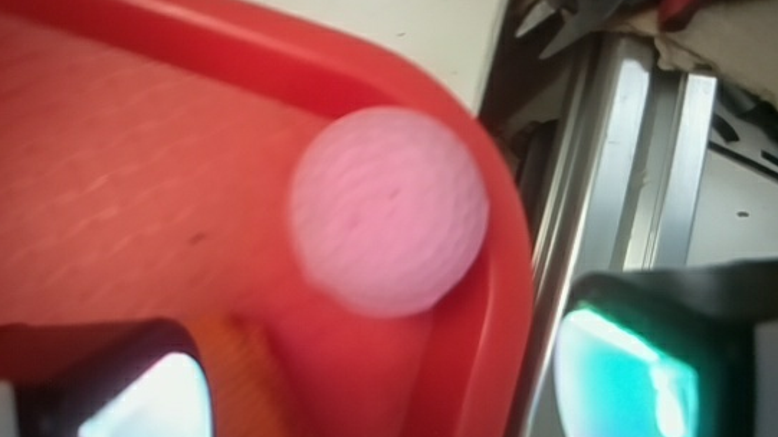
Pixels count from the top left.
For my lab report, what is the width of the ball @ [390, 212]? 4.0 cm.
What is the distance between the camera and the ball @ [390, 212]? 8.7 cm.
